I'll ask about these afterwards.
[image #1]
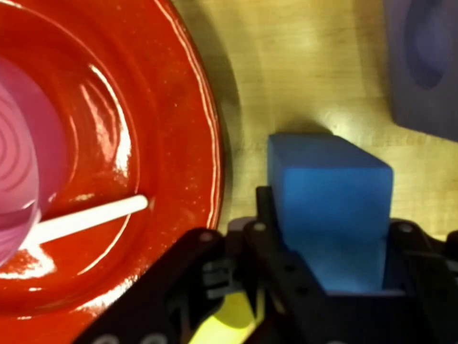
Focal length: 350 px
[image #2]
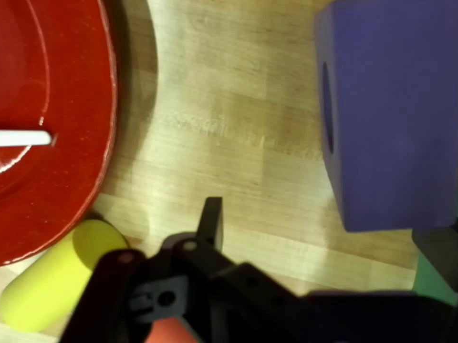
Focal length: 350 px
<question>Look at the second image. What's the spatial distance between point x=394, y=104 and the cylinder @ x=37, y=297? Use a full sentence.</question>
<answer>Measured point to point, point x=394, y=104 and the cylinder @ x=37, y=297 are 214 millimetres apart.</answer>
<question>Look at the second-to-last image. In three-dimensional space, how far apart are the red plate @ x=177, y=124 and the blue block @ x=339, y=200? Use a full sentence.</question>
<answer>Measured point to point, the red plate @ x=177, y=124 and the blue block @ x=339, y=200 are 91 millimetres apart.</answer>
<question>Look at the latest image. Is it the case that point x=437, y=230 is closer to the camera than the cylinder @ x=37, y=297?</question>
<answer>yes</answer>
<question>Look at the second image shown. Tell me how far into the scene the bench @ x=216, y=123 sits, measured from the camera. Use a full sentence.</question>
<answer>Seen from the camera, the bench @ x=216, y=123 lies at a depth of 193 millimetres.</answer>
